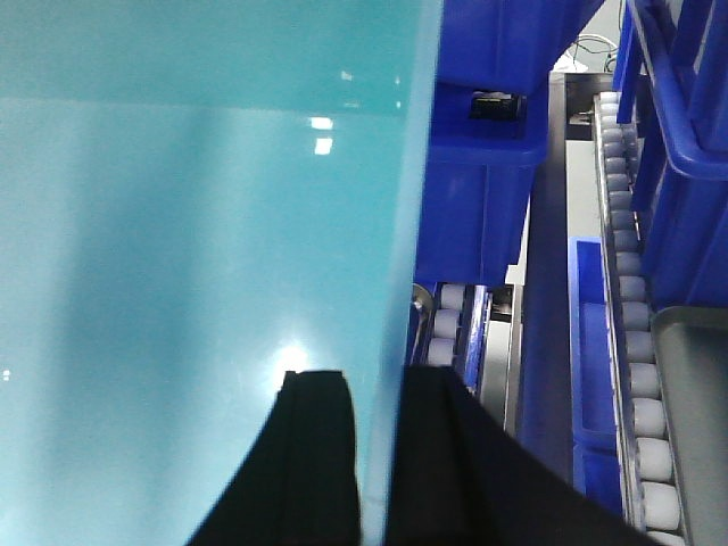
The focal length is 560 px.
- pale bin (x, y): column 183, row 228
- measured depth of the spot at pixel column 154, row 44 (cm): 24
